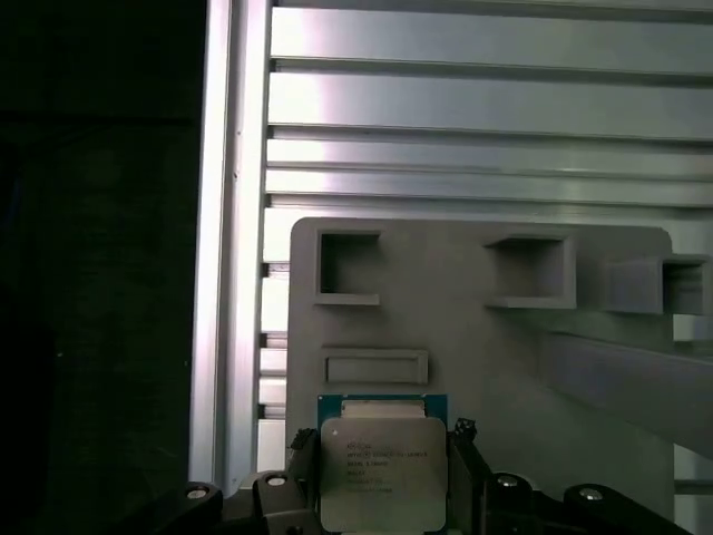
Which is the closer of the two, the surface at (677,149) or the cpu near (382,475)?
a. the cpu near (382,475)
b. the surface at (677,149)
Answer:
a.
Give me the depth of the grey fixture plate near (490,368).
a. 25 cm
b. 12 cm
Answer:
a.
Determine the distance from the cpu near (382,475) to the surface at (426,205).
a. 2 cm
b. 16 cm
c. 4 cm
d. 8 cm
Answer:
b.
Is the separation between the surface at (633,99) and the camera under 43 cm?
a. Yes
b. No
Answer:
a.
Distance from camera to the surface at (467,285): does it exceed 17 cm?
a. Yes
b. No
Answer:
a.
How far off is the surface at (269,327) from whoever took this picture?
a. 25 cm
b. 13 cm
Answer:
a.
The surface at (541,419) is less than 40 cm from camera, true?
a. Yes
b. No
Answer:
a.
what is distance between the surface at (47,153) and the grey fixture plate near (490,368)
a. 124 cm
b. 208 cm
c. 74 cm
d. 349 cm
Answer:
a.
